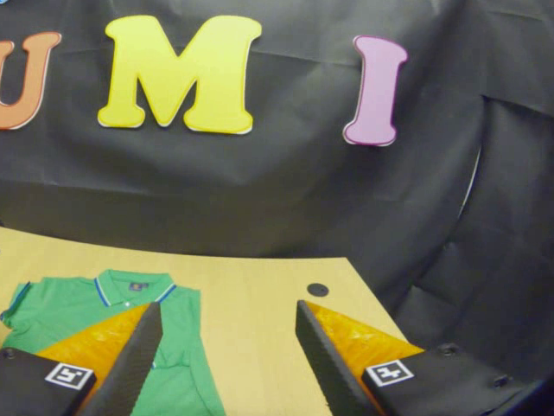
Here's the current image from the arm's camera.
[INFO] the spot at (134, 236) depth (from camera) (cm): 64
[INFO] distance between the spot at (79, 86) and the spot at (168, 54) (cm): 23
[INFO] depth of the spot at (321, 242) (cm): 77
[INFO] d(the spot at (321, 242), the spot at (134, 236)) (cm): 51
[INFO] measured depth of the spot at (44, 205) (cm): 54
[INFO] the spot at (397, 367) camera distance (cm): 7
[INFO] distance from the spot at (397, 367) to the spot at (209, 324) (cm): 48
